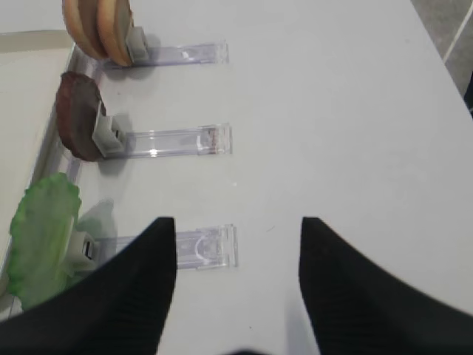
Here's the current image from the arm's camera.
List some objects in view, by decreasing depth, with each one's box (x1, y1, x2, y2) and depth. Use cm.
1. white tray: [0, 31, 72, 276]; 49.2 cm
2. clear plastic holder: [103, 41, 229, 70]; 48.7 cm
3. clear plastic holder: [104, 124, 232, 160]; 40.6 cm
4. toy burger bun: [97, 0, 133, 66]; 40.4 cm
5. toy burger bun: [63, 0, 108, 60]; 39.5 cm
6. toy burger bun: [55, 72, 102, 161]; 33.9 cm
7. clear plastic holder: [95, 225, 238, 269]; 33.6 cm
8. green toy lettuce: [7, 173, 81, 310]; 26.9 cm

